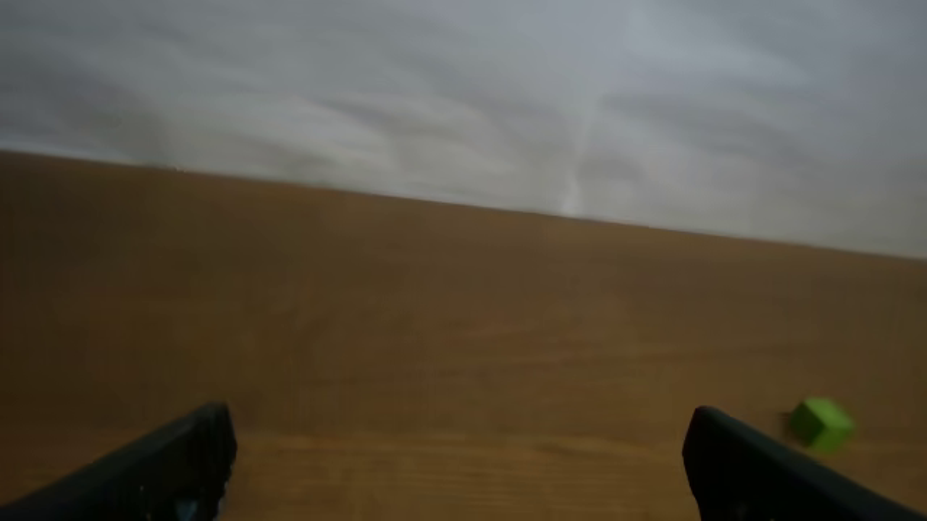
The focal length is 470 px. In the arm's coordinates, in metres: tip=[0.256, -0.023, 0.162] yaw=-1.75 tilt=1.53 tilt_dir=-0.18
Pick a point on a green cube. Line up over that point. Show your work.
Green cube: pixel (821, 426)
Going straight down, the gripper lands: below the image
Error right in the image ≈ 0.297 m
Error up in the image ≈ 0.197 m
Image right, in the arm's axes = (cos(yaw), sin(yaw)) = (cos(-1.75), sin(-1.75)) = (-0.178, -0.984)
Image up, in the arm's axes = (-sin(yaw), cos(yaw)) = (0.984, -0.178)
Move = error right × image right + error up × image up = 0.297 × (-0.178, -0.984) + 0.197 × (0.984, -0.178) = (0.141, -0.327) m
Goal = tip + move = (0.256, -0.023) + (0.141, -0.327) = (0.397, -0.350) m
Distance to move = √(0.141² + (-0.327)²) = 0.356 m
Lined up to begin with (within 0.02 m)? 0.356 ≥ 0.02, so no
